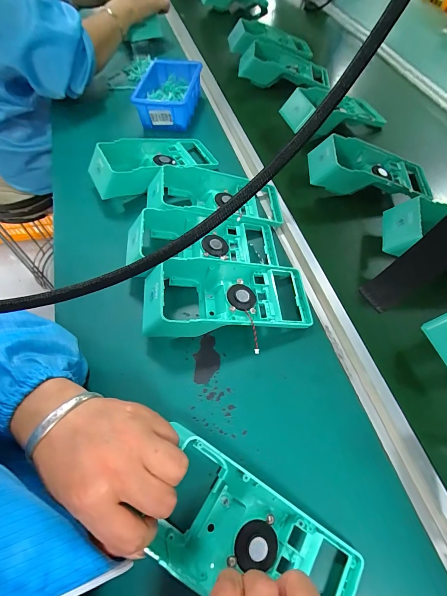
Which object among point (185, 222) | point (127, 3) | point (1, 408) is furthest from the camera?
point (127, 3)

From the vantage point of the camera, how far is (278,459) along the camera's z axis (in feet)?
0.93

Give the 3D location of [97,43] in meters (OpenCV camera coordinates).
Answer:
(-0.277, -0.557, 0.651)

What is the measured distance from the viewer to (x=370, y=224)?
438 mm

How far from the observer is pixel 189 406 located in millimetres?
304

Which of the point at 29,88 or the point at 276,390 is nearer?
the point at 276,390

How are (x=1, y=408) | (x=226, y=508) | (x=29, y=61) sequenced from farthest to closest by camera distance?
1. (x=29, y=61)
2. (x=226, y=508)
3. (x=1, y=408)

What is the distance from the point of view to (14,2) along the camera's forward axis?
0.45 metres

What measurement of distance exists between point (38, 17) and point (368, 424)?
2.386 feet

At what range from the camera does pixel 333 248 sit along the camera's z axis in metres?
0.42

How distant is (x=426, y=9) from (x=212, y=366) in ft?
4.42

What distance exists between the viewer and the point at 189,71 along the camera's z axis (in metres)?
0.56

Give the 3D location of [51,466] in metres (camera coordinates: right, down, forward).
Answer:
(-0.116, 0.113, 0.200)

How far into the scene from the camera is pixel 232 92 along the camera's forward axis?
2.001 ft

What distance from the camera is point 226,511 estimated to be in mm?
252

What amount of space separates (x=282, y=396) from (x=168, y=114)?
0.50m

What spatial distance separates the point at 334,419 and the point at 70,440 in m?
0.24

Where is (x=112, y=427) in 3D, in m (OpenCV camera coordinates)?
(-0.077, 0.090, 0.205)

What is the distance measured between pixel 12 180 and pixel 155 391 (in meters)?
0.78

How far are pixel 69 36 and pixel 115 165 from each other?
239 millimetres

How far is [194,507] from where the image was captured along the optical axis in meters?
0.26

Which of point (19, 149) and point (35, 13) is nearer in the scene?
point (35, 13)
